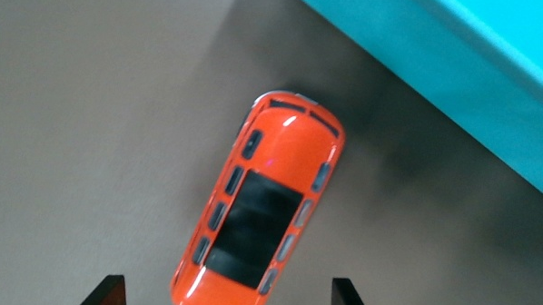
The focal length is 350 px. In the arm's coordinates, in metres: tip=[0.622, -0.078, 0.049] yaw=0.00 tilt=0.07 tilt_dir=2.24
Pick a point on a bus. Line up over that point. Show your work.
Bus: pixel (260, 236)
Spot straight below the gripper: (231, 285)
Gap right in the picture ≈ 0.014 m
Gap up in the picture ≈ 0.023 m
Picture right, in the arm's axes = (cos(yaw), sin(yaw)) = (cos(0.00), sin(0.00)) = (1.000, 0.000)
Picture up, in the arm's axes = (-sin(yaw), cos(yaw)) = (0.000, 1.000)
Move = gap right · picture right + gap up · picture up = 0.014 · (1.000, 0.000) + 0.023 · (0.000, 1.000) = (0.014, 0.023) m
Goal = tip + move = (0.622, -0.078) + (0.014, 0.023) = (0.636, -0.055) m
Distance to move = √(0.014² + 0.023²) = 0.027 m
Lined up already (within 0.02 m)? 0.027 ≥ 0.02, so no
